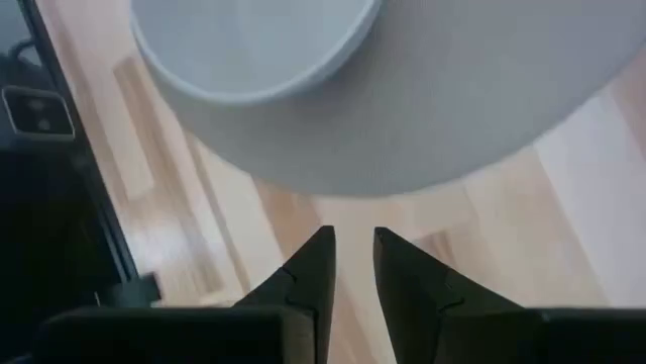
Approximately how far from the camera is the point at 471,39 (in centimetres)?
19.2

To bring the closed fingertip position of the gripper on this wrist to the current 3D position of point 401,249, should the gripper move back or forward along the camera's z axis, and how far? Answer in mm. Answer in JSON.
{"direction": "back", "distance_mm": 22}

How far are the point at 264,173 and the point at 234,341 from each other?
21.2cm

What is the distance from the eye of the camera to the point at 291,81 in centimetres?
15.6

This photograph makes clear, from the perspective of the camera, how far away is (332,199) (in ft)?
0.74

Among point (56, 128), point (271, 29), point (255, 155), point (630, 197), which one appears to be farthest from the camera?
point (56, 128)

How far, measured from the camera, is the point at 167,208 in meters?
0.28

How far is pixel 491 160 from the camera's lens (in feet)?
0.62

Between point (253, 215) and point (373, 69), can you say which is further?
point (253, 215)

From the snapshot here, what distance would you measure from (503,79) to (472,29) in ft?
0.11

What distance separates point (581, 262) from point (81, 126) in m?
0.40

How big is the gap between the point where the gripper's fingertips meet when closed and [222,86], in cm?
11.7

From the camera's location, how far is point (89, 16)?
0.992ft

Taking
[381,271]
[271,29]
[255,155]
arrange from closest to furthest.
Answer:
[381,271]
[271,29]
[255,155]

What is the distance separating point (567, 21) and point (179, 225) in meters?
0.30

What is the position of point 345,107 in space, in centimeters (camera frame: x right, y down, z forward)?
(1.4, -5.0, 22.0)

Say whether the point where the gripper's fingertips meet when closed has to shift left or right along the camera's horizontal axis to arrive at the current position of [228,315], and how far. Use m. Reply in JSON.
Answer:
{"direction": "left", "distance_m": 0.021}

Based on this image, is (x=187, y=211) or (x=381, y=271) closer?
(x=381, y=271)

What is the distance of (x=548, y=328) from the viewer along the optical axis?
1.41 inches

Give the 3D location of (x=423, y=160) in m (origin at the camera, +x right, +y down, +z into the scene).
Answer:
(0.061, -0.014, 0.204)

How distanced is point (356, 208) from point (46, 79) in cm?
30.8

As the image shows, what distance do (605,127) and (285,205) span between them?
7.66 inches

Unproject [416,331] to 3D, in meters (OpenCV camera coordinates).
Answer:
(0.020, 0.032, 0.071)

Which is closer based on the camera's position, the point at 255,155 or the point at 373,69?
the point at 373,69

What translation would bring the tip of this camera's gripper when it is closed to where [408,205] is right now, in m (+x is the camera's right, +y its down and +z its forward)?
(0.043, -0.004, 0.100)

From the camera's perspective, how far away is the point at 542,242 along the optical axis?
0.604ft

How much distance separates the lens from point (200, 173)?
0.27 metres
